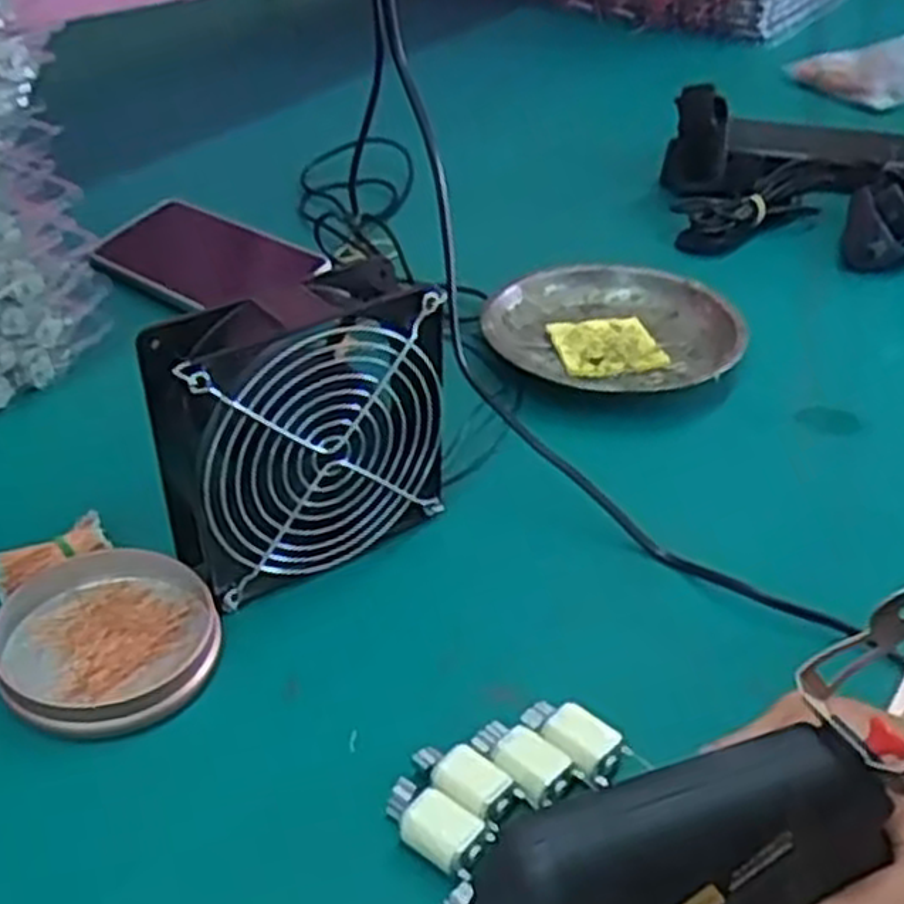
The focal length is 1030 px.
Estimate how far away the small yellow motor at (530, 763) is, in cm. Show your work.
Edges: (491, 722), (563, 795)
Real span ≈ 3.7 cm
Span in the image = √((563 - 491)² + (795 - 722)²) = 103 px
Depth = focal length · real span / span in the image = 1030 · 3.7 / 103 = 37.0 cm
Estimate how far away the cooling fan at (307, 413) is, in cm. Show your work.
Edges: (236, 301), (234, 610)
Real span ≈ 13.3 cm
Span in the image = √((236 - 234)² + (610 - 301)²) = 309 px
Depth = focal length · real span / span in the image = 1030 · 13.3 / 309 = 44.3 cm
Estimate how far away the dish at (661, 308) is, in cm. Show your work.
Edges: (479, 328), (747, 328)
Real span ≈ 15.8 cm
Span in the image = 747 - 479 = 268 px
Depth = focal length · real span / span in the image = 1030 · 15.8 / 268 = 60.7 cm
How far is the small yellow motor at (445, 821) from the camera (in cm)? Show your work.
Edges: (390, 796), (478, 854)
Real span ≈ 3.6 cm
Span in the image = √((478 - 390)² + (854 - 796)²) = 105 px
Depth = focal length · real span / span in the image = 1030 · 3.6 / 105 = 35.3 cm
